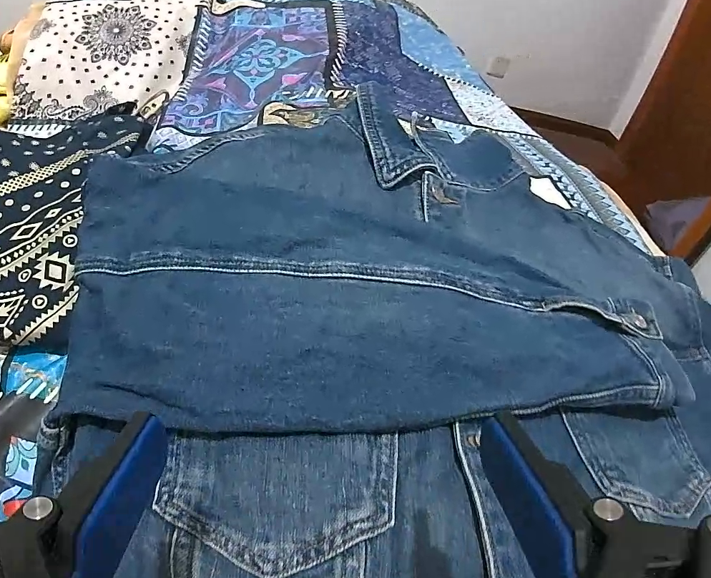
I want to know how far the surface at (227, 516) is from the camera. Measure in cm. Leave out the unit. 16.7
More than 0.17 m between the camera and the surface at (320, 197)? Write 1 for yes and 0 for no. 1
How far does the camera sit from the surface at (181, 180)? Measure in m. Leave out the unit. 0.297
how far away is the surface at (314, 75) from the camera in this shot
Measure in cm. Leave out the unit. 46.3
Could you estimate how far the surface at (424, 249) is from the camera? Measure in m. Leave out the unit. 0.304
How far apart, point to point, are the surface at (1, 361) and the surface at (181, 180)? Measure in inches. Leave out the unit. 7.4
